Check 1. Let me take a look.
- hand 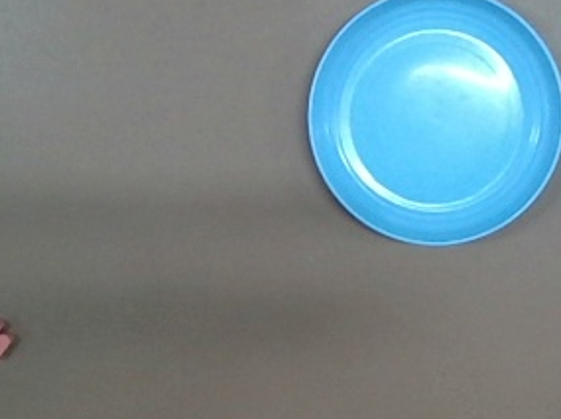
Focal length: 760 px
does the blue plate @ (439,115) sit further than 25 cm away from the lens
yes
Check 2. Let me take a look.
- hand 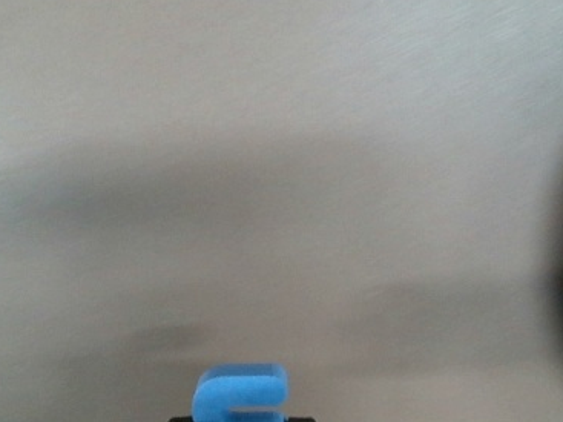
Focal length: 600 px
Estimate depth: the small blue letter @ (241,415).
15.1 cm
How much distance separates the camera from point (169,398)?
22.8 cm
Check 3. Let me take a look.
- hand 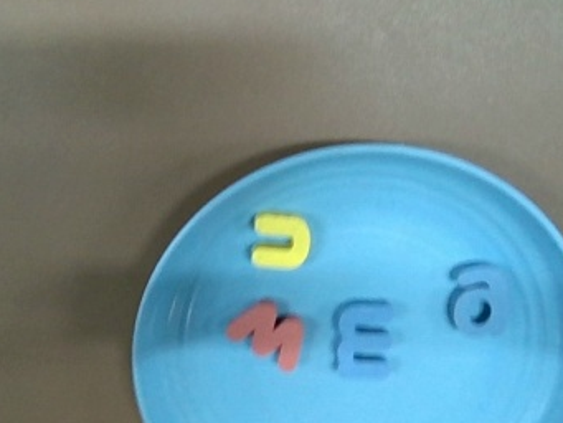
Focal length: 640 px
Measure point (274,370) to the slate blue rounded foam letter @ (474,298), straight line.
9.5 cm
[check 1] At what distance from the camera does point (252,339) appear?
64.7 cm
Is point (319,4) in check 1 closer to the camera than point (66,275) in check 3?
no
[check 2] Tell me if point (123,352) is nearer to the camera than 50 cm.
yes
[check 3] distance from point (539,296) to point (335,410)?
10.4 cm
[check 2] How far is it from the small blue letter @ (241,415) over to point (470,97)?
13.0 cm
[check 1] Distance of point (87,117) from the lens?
64.2 cm
